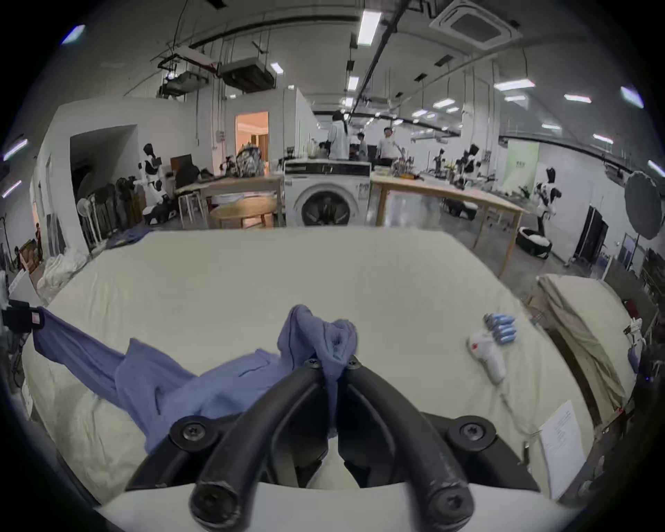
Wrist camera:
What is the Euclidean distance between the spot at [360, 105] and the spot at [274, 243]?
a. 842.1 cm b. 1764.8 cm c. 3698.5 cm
a
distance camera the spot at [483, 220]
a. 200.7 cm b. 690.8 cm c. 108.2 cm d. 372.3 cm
a
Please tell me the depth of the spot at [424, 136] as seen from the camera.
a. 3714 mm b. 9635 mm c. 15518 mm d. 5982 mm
d
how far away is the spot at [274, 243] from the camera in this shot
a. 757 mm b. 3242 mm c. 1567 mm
a
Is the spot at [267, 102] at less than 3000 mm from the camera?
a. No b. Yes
a
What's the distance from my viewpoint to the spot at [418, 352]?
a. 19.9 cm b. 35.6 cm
b
